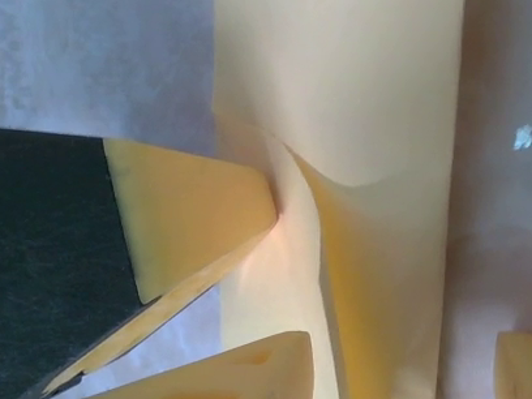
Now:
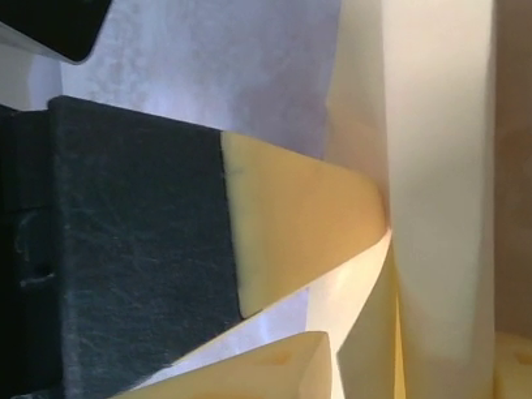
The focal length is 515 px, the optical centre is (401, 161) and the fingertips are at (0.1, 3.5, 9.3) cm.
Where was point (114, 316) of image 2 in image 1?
[12, 322]
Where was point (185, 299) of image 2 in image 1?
[84, 295]
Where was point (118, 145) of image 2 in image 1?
out of view
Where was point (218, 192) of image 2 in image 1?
[106, 194]
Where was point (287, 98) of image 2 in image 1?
[175, 109]
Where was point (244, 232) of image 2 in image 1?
[135, 227]
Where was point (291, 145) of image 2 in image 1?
[176, 146]
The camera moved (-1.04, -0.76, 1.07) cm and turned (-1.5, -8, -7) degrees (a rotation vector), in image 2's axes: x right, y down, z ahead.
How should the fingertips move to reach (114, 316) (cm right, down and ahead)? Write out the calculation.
In image 1: (12, 322)
Lens distortion: small
With the camera's turn undone = (12, 322) rotated by (1.5, 8, 7) degrees = (103, 254)
Shift in y = 254 - 316 = -62 px
Pixels from centre = 254 - 161 = 93 px
Depth = (focal length · move down - pixels from centre · move ahead) / shift = (515 · (-0.76) - 93 · 1.07) / (-62) = (-391.4 - 99.51) / (-62) = -490.91 / (-62) = 7.9 cm
Right of the camera = (x - centre x) · depth / focal length = (114 - 401) · 7.9 / 515 = -4.4 cm
Down from the camera = (y - centre y) · depth / focal length = (316 - 161) · 7.9 / 515 = 2.4 cm
Offset = (right, down, depth) - fingertips = (-4.4, 2.4, 7.9) - (0.1, 3.5, 9.3) = (-4.5, -1.1, -1.4) cm
Between the fingers? maybe
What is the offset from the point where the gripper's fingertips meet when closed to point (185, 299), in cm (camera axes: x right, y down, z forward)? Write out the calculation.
In image 1: (84, 295)
Lens distortion: small
With the camera's turn undone = (84, 295) rotated by (1.5, 8, 7) degrees = (165, 239)
Shift in y = 239 - 299 = -60 px
Pixels from centre = 239 - 161 = 78 px
Depth = (focal length · move down - pixels from centre · move ahead) / shift = (515 · (-0.76) - 78 · 1.07) / (-60) = (-391.4 - 83.46) / (-60) = -474.86 / (-60) = 7.9 cm
Right of the camera = (x - centre x) · depth / focal length = (185 - 401) · 7.9 / 515 = -3.3 cm
Down from the camera = (y - centre y) · depth / focal length = (299 - 161) · 7.9 / 515 = 2.1 cm
Offset = (right, down, depth) - fingertips = (-3.3, 2.1, 7.9) - (0.1, 3.5, 9.3) = (-3.4, -1.4, -1.4) cm
Between the fingers? no
